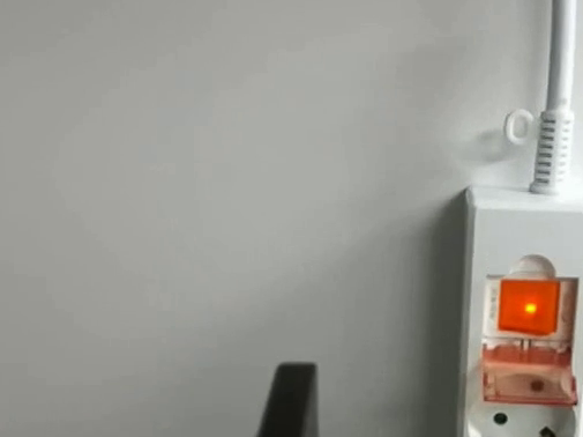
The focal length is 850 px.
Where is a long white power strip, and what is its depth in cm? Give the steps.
Location: (530, 230)
Edge pixels: (463, 386), (578, 391)
Size in the image = sqrt((578 - 463)^2 + (391 - 386)^2) = 115 px
True size ≈ 4.2 cm
Distance from the camera = focal length * true size / size in the image = 850 * 4.2 / 115 = 31.0 cm
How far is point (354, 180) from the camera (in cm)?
33.8
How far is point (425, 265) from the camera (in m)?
0.346
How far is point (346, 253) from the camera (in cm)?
34.7
